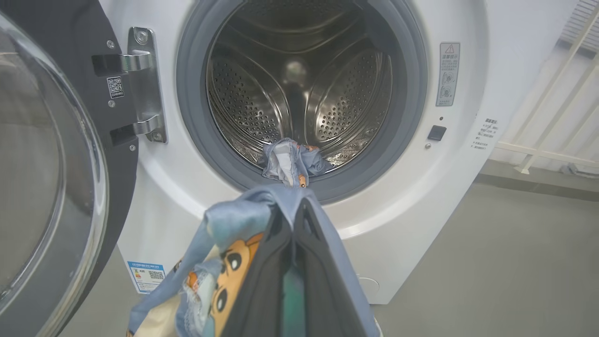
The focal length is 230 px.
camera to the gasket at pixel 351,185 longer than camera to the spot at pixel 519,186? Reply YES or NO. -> NO
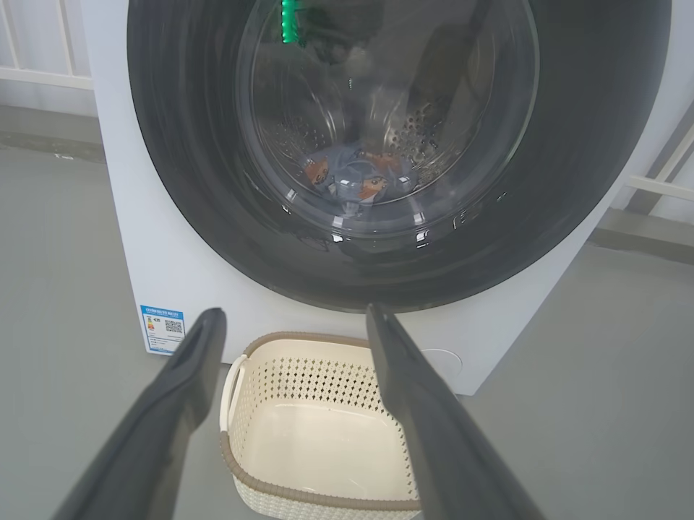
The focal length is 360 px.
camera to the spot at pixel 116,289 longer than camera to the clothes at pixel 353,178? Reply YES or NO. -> YES
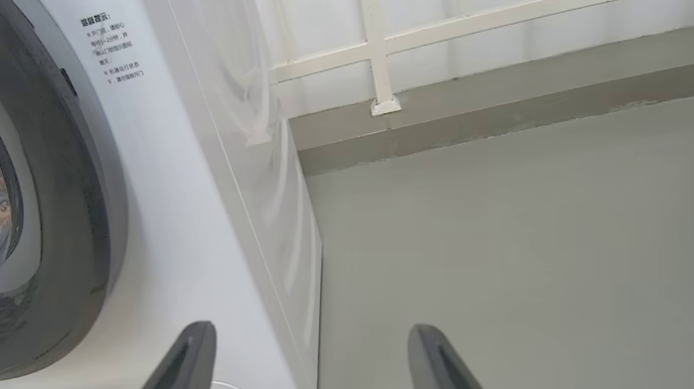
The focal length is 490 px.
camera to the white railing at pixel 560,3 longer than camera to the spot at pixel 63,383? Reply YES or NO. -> YES
